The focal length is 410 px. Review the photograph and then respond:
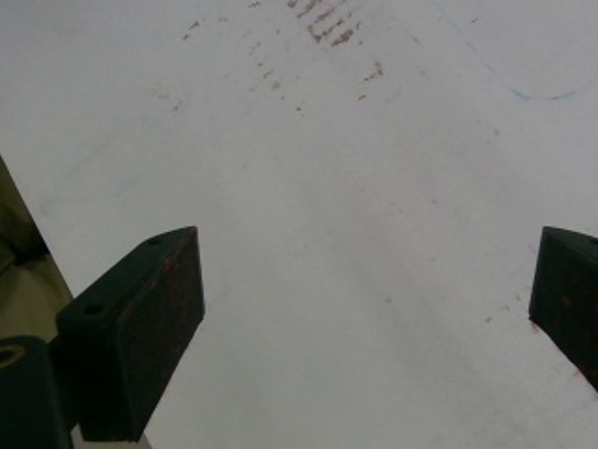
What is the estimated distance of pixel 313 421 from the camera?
250 mm

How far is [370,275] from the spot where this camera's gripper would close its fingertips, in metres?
0.151

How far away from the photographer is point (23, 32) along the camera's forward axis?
33.3cm

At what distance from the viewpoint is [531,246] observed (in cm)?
24.4

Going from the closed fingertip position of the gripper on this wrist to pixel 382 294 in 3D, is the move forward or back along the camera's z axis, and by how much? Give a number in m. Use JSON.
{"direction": "forward", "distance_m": 0.143}

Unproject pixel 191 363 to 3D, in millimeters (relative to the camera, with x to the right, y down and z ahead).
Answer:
(-69, 90, 269)

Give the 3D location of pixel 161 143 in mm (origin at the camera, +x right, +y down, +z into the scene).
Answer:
(-97, -58, 298)

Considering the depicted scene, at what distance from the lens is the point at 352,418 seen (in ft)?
0.807

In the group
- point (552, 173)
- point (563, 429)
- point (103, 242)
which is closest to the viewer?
point (563, 429)

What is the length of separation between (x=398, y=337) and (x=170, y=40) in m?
0.268

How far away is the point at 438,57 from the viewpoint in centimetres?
27.3

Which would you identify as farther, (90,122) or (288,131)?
(90,122)

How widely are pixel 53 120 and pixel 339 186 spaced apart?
221 millimetres

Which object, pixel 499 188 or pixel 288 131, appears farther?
pixel 288 131

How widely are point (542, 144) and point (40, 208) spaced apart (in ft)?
1.148

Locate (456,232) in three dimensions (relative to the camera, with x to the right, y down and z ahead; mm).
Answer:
(101, 5, 253)

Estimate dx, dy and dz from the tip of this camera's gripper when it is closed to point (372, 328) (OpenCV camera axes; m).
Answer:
(0.030, 0.059, 0.141)

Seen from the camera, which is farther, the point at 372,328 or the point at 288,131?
the point at 288,131

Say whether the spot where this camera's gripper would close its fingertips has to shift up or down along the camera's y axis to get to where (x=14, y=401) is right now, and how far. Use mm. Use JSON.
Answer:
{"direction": "down", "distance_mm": 17}

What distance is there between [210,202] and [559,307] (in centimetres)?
23.3

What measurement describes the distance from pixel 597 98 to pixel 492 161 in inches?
3.21

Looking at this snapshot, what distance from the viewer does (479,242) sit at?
249mm

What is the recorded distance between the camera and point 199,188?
0.942ft

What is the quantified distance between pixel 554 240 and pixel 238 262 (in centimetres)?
21.2

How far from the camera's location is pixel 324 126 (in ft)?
0.914

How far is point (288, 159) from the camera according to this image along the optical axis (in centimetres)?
27.9

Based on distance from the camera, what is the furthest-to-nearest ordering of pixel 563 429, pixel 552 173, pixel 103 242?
pixel 103 242 > pixel 552 173 > pixel 563 429
